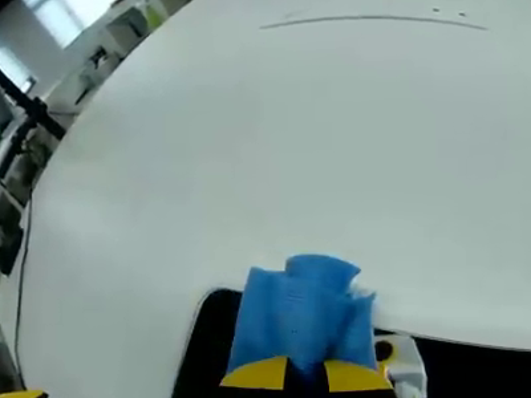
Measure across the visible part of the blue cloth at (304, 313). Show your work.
Real span ≈ 5.8 cm
Endpoints: (239, 313), (371, 313)
Span in pixels = 371 - 239 = 132 px
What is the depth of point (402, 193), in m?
0.16
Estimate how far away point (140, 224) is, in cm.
21.6
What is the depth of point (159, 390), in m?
0.15
